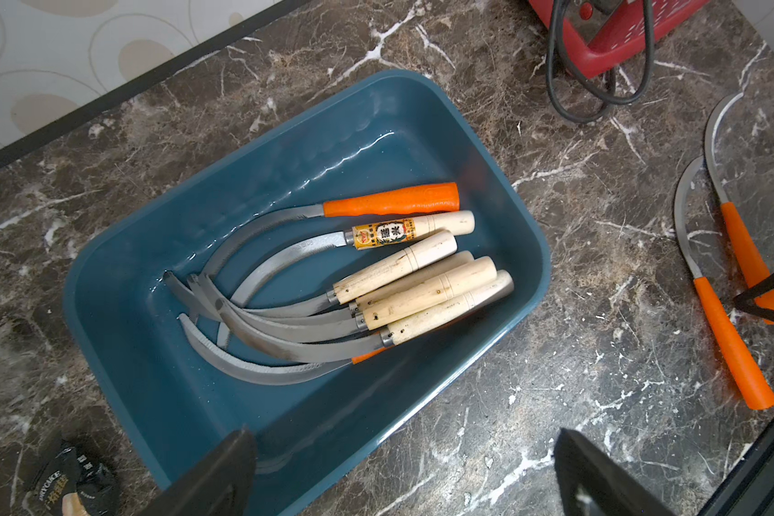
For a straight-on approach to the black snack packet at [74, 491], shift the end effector 27.2 centimeters left and 17.6 centimeters down.
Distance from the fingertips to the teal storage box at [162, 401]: 25.6 centimeters.
